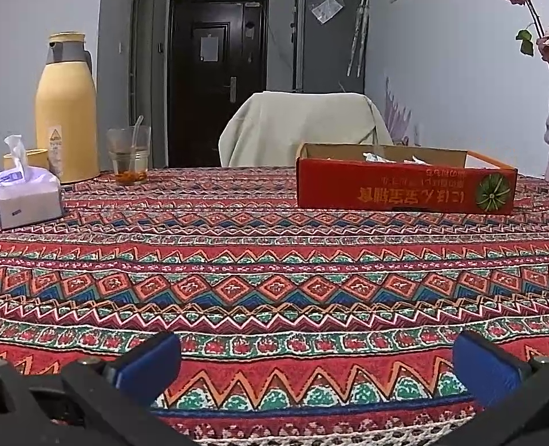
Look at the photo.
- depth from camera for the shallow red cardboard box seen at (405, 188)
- 566 millimetres.
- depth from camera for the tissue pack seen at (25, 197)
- 505 millimetres.
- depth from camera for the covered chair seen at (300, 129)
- 1440 millimetres.
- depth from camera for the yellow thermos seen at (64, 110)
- 745 millimetres.
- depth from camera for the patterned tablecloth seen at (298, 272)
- 378 millimetres.
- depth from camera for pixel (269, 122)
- 1446 millimetres.
